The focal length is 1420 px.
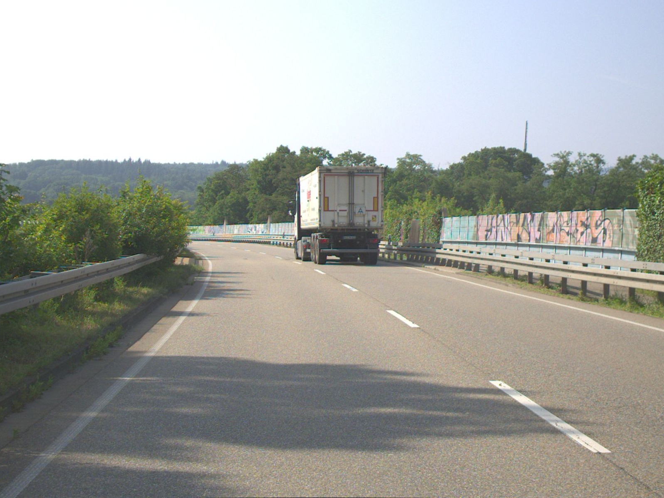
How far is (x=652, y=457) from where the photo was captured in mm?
9691

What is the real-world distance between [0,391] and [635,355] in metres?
8.86

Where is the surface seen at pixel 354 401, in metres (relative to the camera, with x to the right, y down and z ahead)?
(0.20, 1.35, 12.70)

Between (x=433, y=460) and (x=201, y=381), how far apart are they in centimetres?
499

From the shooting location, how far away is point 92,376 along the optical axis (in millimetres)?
14696

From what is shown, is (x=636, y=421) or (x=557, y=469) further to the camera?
(x=636, y=421)

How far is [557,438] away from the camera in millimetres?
10470

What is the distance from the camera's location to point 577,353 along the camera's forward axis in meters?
17.6

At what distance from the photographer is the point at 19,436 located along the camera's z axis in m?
10.5

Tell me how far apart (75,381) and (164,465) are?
5.15 meters

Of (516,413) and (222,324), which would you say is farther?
(222,324)

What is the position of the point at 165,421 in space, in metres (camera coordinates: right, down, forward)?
(-1.32, 1.36, 11.29)

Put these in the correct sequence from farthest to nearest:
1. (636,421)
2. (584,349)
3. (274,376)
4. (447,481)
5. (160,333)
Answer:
(160,333) → (584,349) → (274,376) → (636,421) → (447,481)

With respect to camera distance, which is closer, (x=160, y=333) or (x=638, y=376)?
(x=638, y=376)

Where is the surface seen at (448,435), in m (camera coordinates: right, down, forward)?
(0.88, 1.40, 10.72)

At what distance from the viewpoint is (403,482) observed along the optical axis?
8679mm

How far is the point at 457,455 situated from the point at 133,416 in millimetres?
3137

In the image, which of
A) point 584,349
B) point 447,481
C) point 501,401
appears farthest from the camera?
point 584,349

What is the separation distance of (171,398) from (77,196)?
12.9 meters

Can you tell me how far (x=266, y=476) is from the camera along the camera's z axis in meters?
8.79

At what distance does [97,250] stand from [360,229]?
37710 millimetres

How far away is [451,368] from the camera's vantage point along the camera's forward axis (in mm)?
15703

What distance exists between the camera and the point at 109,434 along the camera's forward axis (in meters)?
10.6
